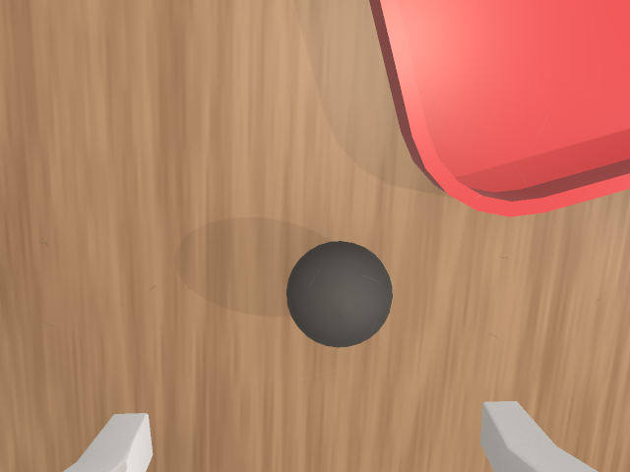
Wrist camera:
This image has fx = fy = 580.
Q: distance between the point at (x=583, y=192) and the ball at pixel (x=339, y=294)?
1. 0.212 meters
2. 0.097 meters
2

Q: distance between the point at (x=63, y=106) and the point at (x=330, y=432)?
1. 0.100 meters
2. 0.173 meters
2

Q: distance between the point at (x=389, y=211) and the point at (x=405, y=345)?
1. 0.027 meters
2. 0.059 meters
2

Q: distance between the point at (x=338, y=468) and the point at (x=334, y=25)?
1. 0.125 meters
2. 0.188 meters
2

What is the depth value of the ball at pixel (x=339, y=294)?
1. 0.120 meters
2. 0.200 meters
2

